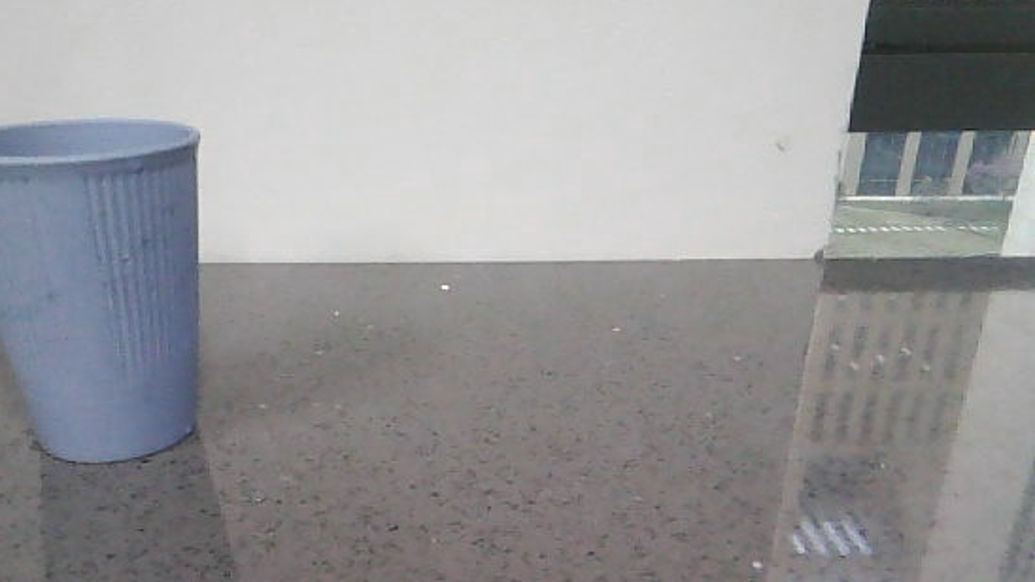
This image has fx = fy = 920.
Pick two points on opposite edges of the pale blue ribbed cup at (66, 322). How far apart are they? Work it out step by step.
True size ≈ 12.4 cm
Edges: (66, 121), (66, 460)
Size in the image = 460 - 121 = 339 px
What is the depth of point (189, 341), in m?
0.333
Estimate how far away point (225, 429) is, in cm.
35.5
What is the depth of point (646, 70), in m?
0.539
